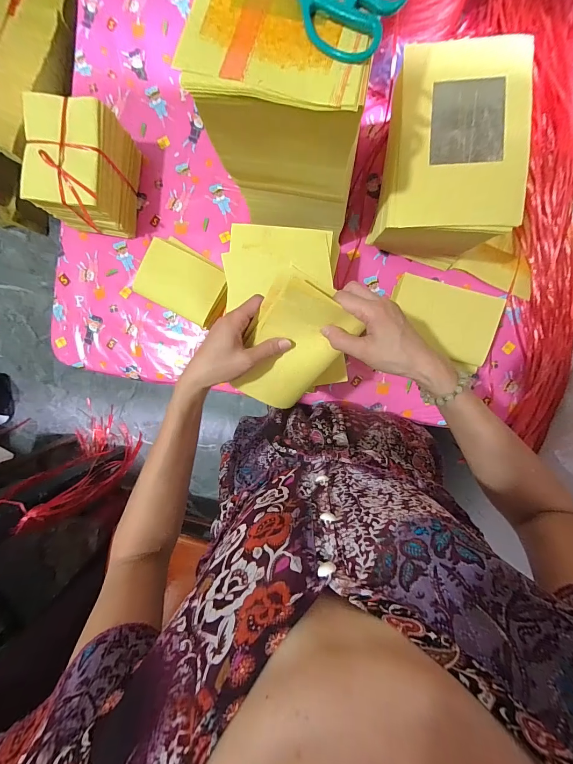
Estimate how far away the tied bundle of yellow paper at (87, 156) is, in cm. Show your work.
Edges: (84, 96), (84, 232)
True size ≈ 23.6 cm
Size in the image = 232 - 96 = 136 px
Focal length ≈ 320 px
Depth = focal length × true size / size in the image = 320 × 23.6 / 136 = 55.5 cm
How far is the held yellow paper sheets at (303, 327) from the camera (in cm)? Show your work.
Edges: (326, 293), (245, 395)
True size ≈ 16.0 cm
Size in the image = √((326 - 245)² + (395 - 293)²) = 130 px
Depth = focal length × true size / size in the image = 320 × 16.0 / 130 = 39.4 cm
